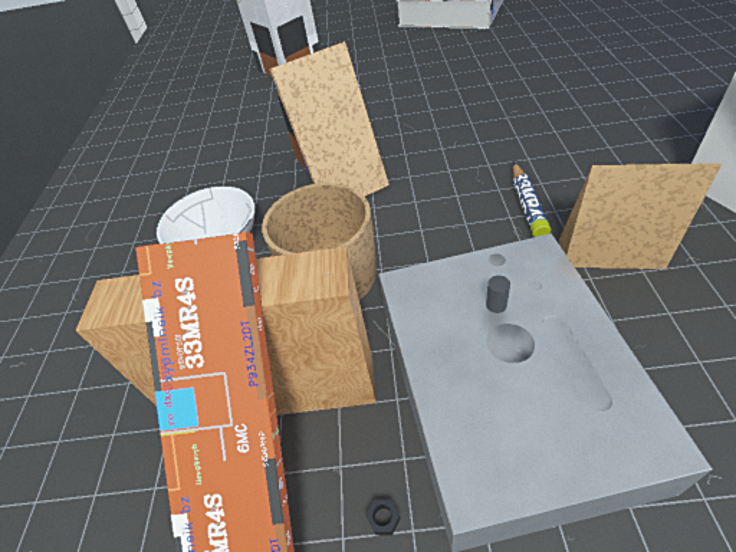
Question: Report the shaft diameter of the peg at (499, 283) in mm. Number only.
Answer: 13

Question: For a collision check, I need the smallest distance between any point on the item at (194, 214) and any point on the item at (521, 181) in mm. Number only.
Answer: 228

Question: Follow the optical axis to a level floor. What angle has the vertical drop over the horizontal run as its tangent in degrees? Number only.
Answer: 49

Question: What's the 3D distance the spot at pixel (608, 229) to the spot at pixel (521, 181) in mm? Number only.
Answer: 104

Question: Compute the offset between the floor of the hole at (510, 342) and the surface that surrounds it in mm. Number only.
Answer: 27

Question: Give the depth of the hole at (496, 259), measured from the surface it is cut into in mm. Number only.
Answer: 10

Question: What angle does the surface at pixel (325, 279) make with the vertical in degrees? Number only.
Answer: 90

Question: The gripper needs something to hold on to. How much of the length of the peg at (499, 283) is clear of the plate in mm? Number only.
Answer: 21

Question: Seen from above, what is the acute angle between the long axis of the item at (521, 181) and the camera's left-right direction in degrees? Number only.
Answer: 88

